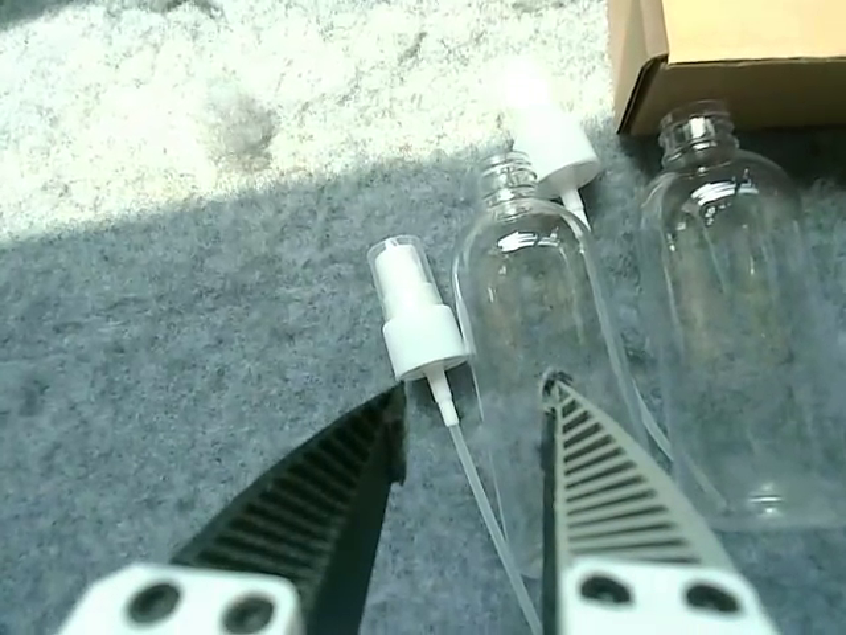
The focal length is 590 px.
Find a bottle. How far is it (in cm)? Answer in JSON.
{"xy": [742, 338], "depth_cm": 17.6}
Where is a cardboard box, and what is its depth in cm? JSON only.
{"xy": [764, 56], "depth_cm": 14.6}
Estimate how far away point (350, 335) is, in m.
0.192
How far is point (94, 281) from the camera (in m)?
0.207
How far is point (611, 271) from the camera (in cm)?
18.4
